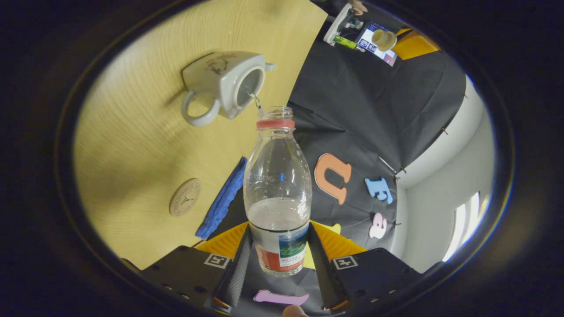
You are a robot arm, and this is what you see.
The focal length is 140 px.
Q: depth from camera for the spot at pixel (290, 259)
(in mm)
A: 104 millimeters
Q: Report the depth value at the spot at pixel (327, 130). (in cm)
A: 110.4 centimeters
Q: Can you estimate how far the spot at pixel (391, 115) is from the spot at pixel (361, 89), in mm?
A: 345 millimeters
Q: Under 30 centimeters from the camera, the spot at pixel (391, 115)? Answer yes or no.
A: no
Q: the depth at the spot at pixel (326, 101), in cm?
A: 99.9 centimeters
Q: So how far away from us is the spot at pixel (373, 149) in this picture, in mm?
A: 1251 millimeters
